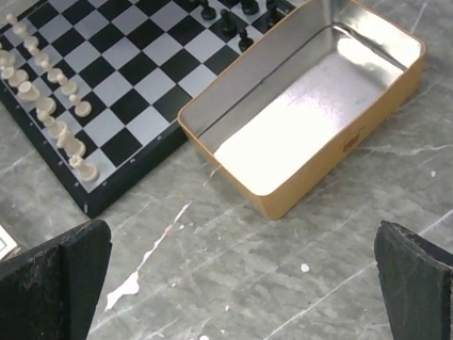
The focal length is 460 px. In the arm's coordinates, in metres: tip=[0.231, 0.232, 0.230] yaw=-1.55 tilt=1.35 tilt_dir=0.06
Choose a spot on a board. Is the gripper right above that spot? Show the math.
Board: at (123, 32)
Going straight down, the gripper lands at: (304, 335)
Gap right in the picture ≈ -0.178 m
Gap up in the picture ≈ 0.309 m
Picture right, in the arm's axes = (cos(yaw), sin(yaw)) = (cos(-1.55), sin(-1.55)) = (0.021, -1.000)
Picture up, in the arm's axes = (-sin(yaw), cos(yaw)) = (1.000, 0.021)
Move = gap right · picture right + gap up · picture up = -0.178 · (0.021, -1.000) + 0.309 · (1.000, 0.021) = (0.305, 0.184) m
New position = tip + move = (0.231, 0.232) + (0.305, 0.184) = (0.536, 0.416) m
Length of the move = √(0.305² + 0.184²) = 0.356 m
Lined up (within 0.02 m)? 0.356 ≥ 0.02, so no
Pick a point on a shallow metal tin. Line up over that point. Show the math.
Shallow metal tin: at (302, 97)
Going straight down, the gripper lands at: (304, 335)
Gap right in the picture ≈ 0.007 m
Gap up in the picture ≈ 0.209 m
Picture right, in the arm's axes = (cos(yaw), sin(yaw)) = (cos(-1.55), sin(-1.55)) = (0.021, -1.000)
Picture up, in the arm's axes = (-sin(yaw), cos(yaw)) = (1.000, 0.021)
Move = gap right · picture right + gap up · picture up = 0.007 · (0.021, -1.000) + 0.209 · (1.000, 0.021) = (0.209, -0.003) m
New position = tip + move = (0.231, 0.232) + (0.209, -0.003) = (0.440, 0.229) m
Length of the move = √(0.209² + (-0.003)²) = 0.209 m
Lined up already (within 0.02 m)? 0.209 ≥ 0.02, so no
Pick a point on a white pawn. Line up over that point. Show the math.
White pawn: at (85, 168)
Going straight down, the gripper lands at: (304, 335)
Gap right in the picture ≈ -0.188 m
Gap up in the picture ≈ 0.144 m
Picture right, in the arm's axes = (cos(yaw), sin(yaw)) = (cos(-1.55), sin(-1.55)) = (0.021, -1.000)
Picture up, in the arm's axes = (-sin(yaw), cos(yaw)) = (1.000, 0.021)
Move = gap right · picture right + gap up · picture up = -0.188 · (0.021, -1.000) + 0.144 · (1.000, 0.021) = (0.140, 0.191) m
New position = tip + move = (0.231, 0.232) + (0.140, 0.191) = (0.371, 0.423) m
Length of the move = √(0.140² + 0.191²) = 0.237 m
Lined up already (within 0.02 m)? 0.237 ≥ 0.02, so no
